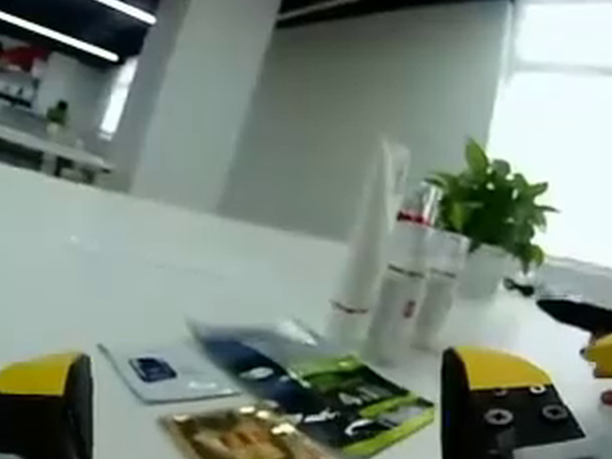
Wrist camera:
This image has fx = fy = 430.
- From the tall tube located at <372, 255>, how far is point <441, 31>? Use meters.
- Roughly 2.971 meters.
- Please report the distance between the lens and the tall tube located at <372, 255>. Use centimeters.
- Roughly 36.6 centimeters.
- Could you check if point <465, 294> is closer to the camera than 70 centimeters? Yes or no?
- No.
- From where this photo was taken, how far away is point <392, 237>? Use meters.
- Roughly 0.364 meters.
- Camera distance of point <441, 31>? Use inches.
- Roughly 109.7 inches.
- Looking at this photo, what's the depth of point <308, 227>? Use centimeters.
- Roughly 340.9 centimeters.
